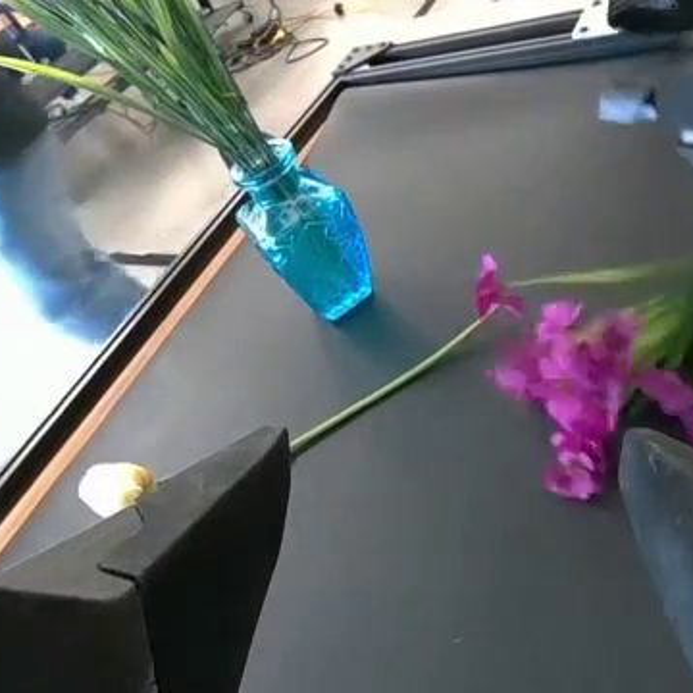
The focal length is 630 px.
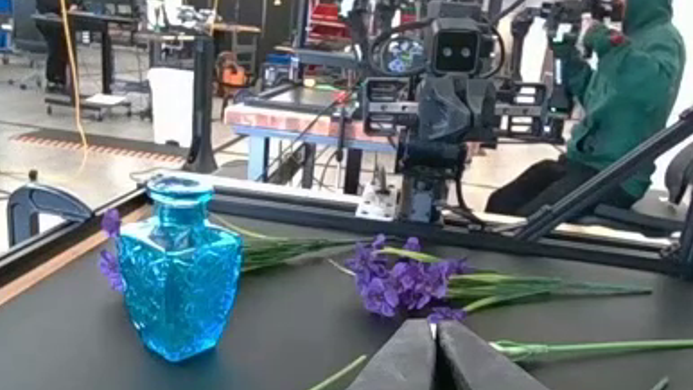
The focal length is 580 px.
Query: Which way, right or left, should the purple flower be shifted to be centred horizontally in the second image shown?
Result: right
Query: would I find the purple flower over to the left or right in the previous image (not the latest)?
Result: right
